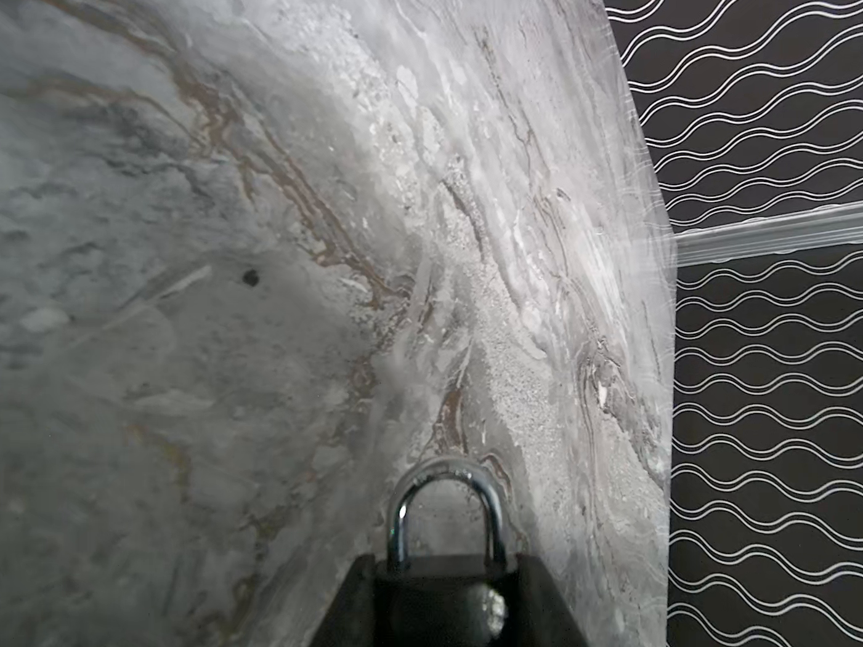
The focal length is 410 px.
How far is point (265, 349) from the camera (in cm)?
10.7
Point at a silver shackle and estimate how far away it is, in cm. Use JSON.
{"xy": [473, 475], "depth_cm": 9.0}
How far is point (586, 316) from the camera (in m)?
0.30
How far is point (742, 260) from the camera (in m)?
0.64
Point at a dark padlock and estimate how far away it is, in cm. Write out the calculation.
Position in the image: (448, 601)
Edges: (374, 590), (518, 589)
Size in the image = √((518 − 374)² + (590 − 589)²) = 144 px
Real size ≈ 2.8 cm
Depth = focal length × real size ÷ size in the image = 410 × 2.8 ÷ 144 = 8.0 cm
